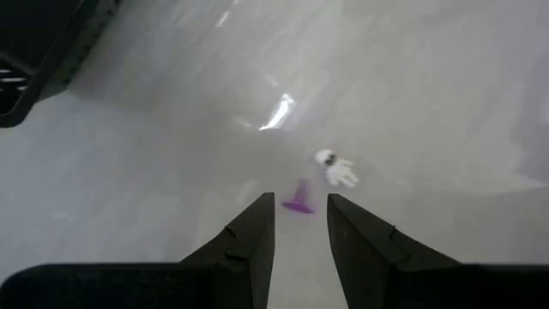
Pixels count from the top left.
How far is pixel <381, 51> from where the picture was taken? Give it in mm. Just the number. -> 195
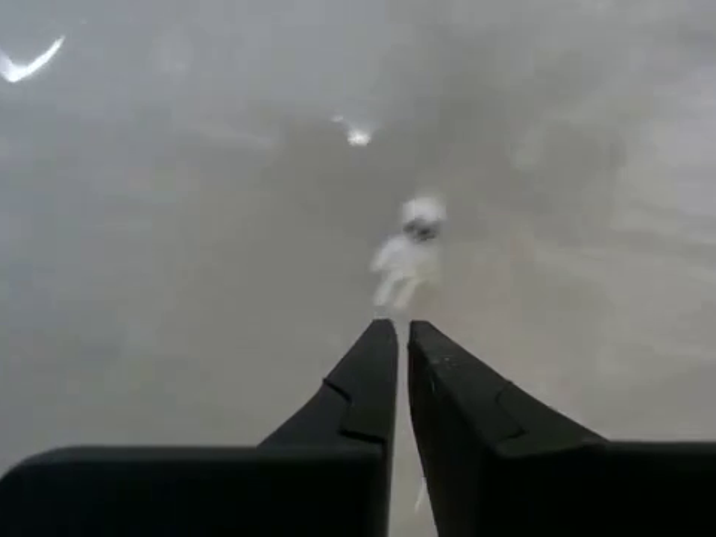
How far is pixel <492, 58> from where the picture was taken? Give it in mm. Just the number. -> 135
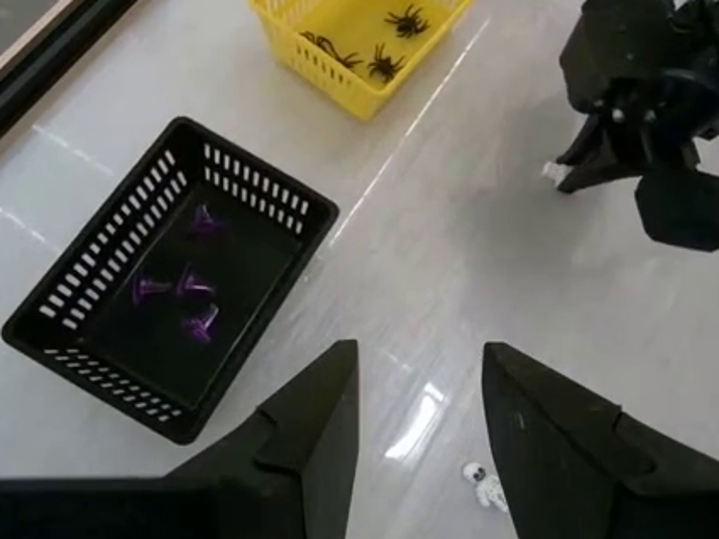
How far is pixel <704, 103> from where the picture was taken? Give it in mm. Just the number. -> 295
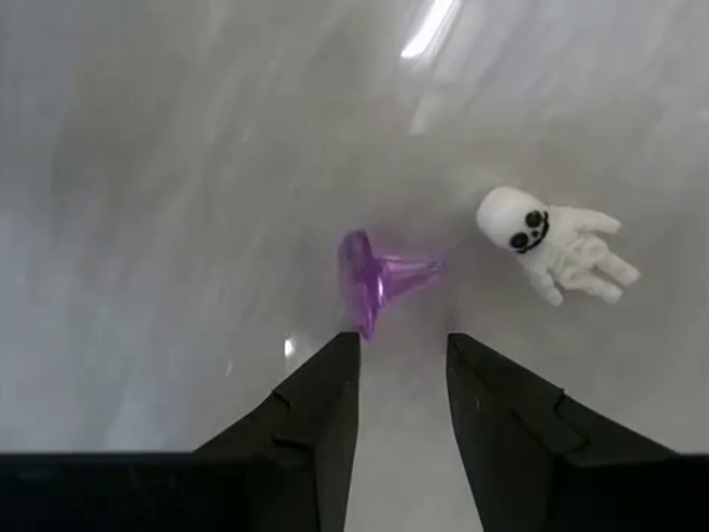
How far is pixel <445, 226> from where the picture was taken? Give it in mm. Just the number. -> 98
